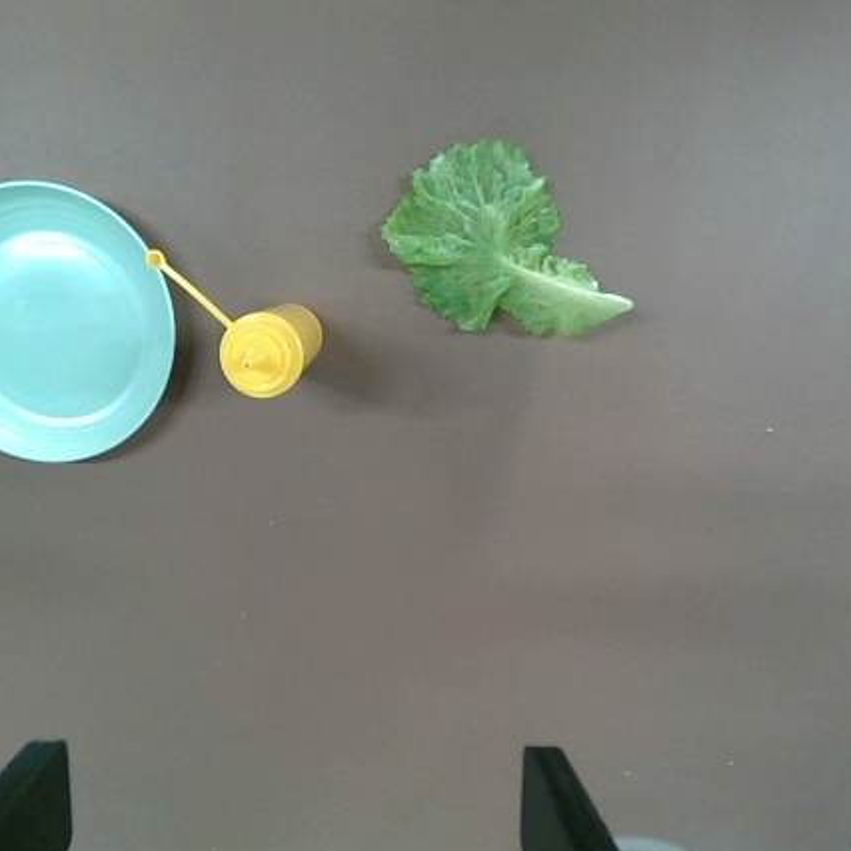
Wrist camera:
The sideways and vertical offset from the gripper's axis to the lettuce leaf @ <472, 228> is 95 mm to the right and 190 mm up.
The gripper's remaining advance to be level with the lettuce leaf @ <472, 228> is 388 mm.
